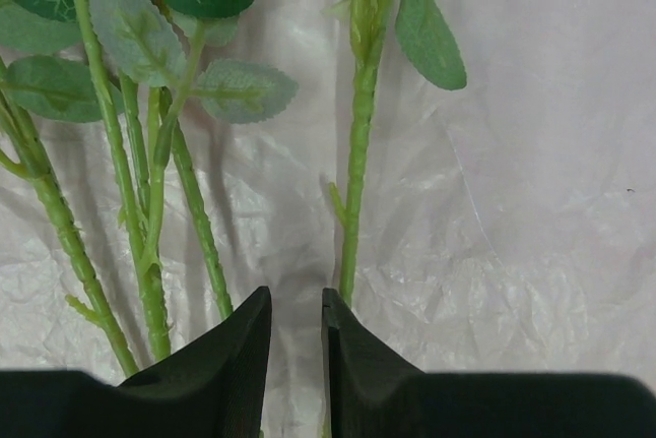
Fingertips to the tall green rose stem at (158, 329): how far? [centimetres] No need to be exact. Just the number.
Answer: 5
